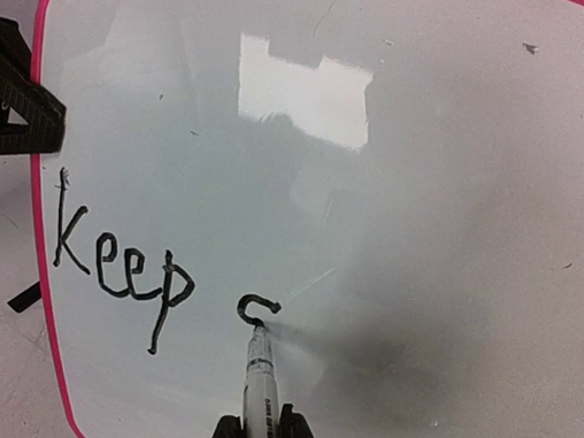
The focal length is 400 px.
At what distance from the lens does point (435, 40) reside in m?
0.101

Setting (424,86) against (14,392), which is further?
(14,392)

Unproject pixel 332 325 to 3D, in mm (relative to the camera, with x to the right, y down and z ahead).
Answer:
(15, 37, 135)

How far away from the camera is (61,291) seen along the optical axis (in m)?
0.168

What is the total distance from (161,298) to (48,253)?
65 mm

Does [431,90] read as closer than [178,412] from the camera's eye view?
Yes

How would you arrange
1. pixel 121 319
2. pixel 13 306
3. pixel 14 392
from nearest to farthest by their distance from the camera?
pixel 121 319
pixel 14 392
pixel 13 306

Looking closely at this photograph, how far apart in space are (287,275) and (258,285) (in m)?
0.012

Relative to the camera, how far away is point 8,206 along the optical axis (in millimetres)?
412

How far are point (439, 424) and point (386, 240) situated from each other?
80mm

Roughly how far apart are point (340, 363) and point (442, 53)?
109 millimetres

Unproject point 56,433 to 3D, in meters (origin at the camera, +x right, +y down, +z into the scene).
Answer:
(-0.176, 0.163, 0.232)

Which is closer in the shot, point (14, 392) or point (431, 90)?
point (431, 90)

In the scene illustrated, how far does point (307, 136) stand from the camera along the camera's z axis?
0.119m

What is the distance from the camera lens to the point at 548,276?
0.363ft

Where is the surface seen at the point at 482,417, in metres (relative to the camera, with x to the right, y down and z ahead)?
(0.076, 0.076, 0.130)

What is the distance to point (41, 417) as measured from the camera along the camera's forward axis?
0.785 feet

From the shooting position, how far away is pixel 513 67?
0.098 m

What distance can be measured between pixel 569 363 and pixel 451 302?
5.7cm

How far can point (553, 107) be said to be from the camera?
0.320 feet

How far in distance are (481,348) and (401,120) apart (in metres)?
0.082

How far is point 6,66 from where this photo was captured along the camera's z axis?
0.131m

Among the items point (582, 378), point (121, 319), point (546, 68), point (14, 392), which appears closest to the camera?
point (546, 68)
